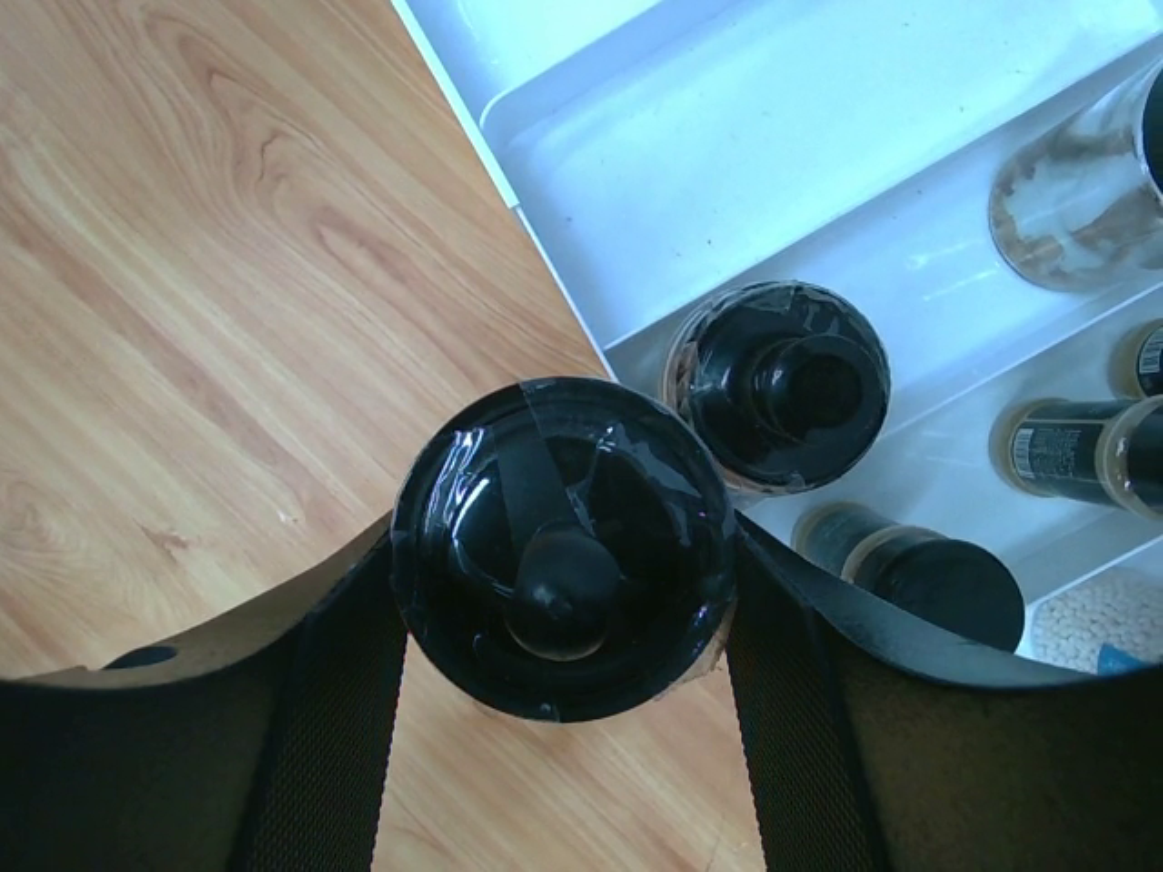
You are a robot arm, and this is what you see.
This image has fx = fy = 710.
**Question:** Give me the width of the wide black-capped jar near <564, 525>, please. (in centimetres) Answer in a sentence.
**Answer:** The estimated width of the wide black-capped jar near <564, 525> is 5.9 centimeters.

